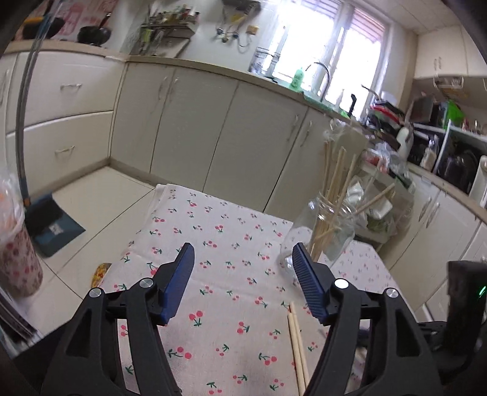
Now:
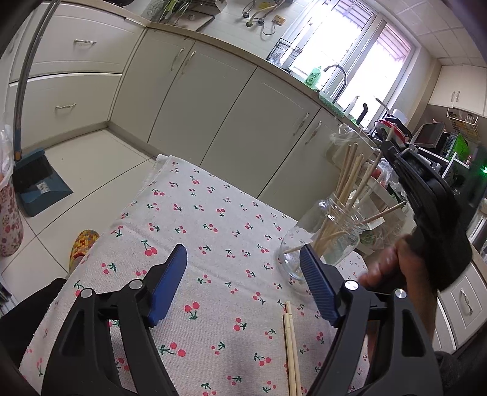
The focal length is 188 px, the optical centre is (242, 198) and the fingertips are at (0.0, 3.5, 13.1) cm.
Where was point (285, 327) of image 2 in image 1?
[290, 326]
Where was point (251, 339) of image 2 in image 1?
[255, 341]
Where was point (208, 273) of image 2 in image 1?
[210, 285]
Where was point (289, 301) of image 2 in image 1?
[293, 302]
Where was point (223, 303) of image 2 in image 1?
[225, 310]
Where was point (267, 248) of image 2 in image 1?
[268, 255]
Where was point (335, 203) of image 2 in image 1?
[322, 202]
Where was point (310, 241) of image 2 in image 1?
[306, 242]
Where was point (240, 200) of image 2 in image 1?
[238, 214]
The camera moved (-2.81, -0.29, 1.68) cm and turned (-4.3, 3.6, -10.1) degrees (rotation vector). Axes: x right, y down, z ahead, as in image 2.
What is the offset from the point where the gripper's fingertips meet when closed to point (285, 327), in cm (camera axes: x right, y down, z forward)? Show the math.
Match in image 1: (290, 326)
Lens distortion: too large to triangulate
Estimated depth ~ 16.3 cm
Right of the camera ~ 4.6 cm
Down from the camera ~ 13.8 cm
Offset = (right, down, depth) - fingertips = (4.6, 13.8, 16.3) - (0.0, 3.5, 13.1) = (4.6, 10.3, 3.2) cm
Would closing now pinch that exact spot? no
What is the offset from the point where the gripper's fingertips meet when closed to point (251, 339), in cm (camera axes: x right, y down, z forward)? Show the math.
Match in image 1: (255, 341)
Lens distortion: too large to triangulate
Estimated depth ~ 13.6 cm
Right of the camera ~ 0.9 cm
Down from the camera ~ 12.9 cm
Offset = (right, down, depth) - fingertips = (0.9, 12.9, 13.6) - (0.0, 3.5, 13.1) = (0.9, 9.4, 0.5) cm
Would closing now pinch that exact spot? no
